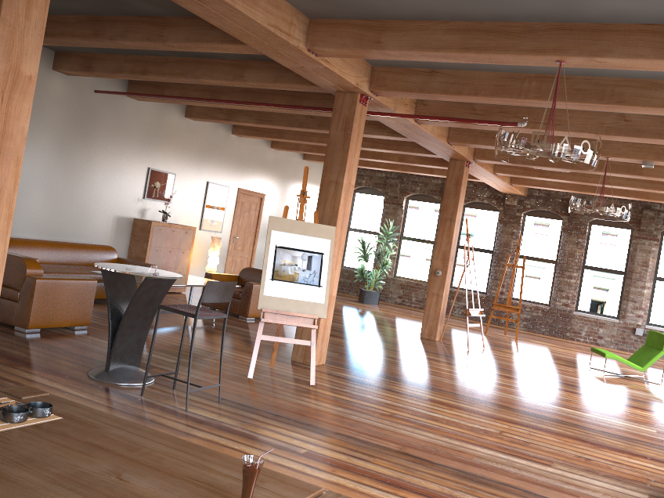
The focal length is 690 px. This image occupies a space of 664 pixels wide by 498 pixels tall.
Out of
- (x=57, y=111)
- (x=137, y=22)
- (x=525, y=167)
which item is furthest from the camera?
(x=525, y=167)

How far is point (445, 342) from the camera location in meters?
11.7

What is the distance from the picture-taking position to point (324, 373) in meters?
7.48

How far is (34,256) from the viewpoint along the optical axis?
965cm

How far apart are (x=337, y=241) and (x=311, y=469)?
3703mm

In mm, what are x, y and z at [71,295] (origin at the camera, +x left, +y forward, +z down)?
(2759, 7439, 492)

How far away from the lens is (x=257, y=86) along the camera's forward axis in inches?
335

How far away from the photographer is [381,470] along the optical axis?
457cm

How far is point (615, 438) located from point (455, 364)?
308 cm

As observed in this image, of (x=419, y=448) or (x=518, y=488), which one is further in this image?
(x=419, y=448)

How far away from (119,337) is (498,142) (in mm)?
3436

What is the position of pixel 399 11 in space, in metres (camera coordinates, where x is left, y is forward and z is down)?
(-0.56, 5.68, -1.96)

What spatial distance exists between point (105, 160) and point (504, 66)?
677 centimetres

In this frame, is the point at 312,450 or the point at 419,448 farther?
the point at 419,448

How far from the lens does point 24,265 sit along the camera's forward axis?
709cm

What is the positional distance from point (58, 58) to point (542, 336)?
11.3 m

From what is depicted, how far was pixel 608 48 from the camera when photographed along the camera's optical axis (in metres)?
5.13

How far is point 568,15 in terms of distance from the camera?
5.12 m

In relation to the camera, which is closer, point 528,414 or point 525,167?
point 528,414

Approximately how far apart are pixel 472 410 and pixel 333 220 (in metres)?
2.52

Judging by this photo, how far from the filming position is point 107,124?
1090 centimetres

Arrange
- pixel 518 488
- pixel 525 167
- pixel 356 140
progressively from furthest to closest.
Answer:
pixel 525 167 > pixel 356 140 > pixel 518 488

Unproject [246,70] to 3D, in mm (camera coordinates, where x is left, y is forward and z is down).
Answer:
(1033, 8354, -2150)
